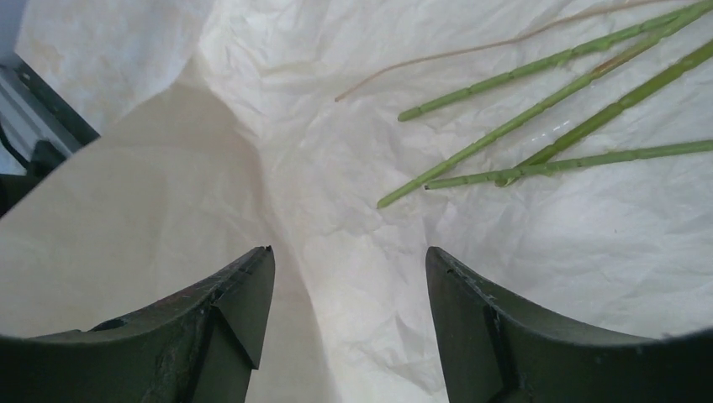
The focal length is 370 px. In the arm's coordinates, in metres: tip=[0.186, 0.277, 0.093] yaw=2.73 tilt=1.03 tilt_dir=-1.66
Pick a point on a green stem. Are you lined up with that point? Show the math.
Green stem: pixel (682, 149)
Going straight down, the gripper lands at: (409, 248)
Gap right in the picture ~ 0.129 m
Gap up in the picture ~ 0.047 m
Picture right, in the arm's axes = (cos(yaw), sin(yaw)) = (cos(2.73), sin(2.73)) = (-0.916, 0.400)
Picture up, in the arm's axes = (-sin(yaw), cos(yaw)) = (-0.400, -0.916)
Move = gap right * picture right + gap up * picture up = 0.129 * (-0.916, 0.400) + 0.047 * (-0.400, -0.916) = (-0.137, 0.009) m
Target = tip + move = (0.186, 0.277) + (-0.137, 0.009) = (0.049, 0.286) m
Distance to move = sqrt((-0.137)**2 + 0.009**2) = 0.137 m
Lined up (within 0.02 m)? 0.137 >= 0.02, so no
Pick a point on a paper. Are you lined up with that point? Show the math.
Paper: pixel (234, 165)
Going straight down, the gripper lands at: (409, 248)
Gap right in the picture ~ -0.131 m
Gap up in the picture ~ 0.058 m
Picture right, in the arm's axes = (cos(yaw), sin(yaw)) = (cos(2.73), sin(2.73)) = (-0.916, 0.400)
Picture up, in the arm's axes = (-sin(yaw), cos(yaw)) = (-0.400, -0.916)
Move = gap right * picture right + gap up * picture up = -0.131 * (-0.916, 0.400) + 0.058 * (-0.400, -0.916) = (0.097, -0.106) m
Target = tip + move = (0.186, 0.277) + (0.097, -0.106) = (0.283, 0.171) m
Distance to move = sqrt(0.097**2 + (-0.106)**2) = 0.144 m
Lined up (within 0.02 m)? 0.144 >= 0.02, so no
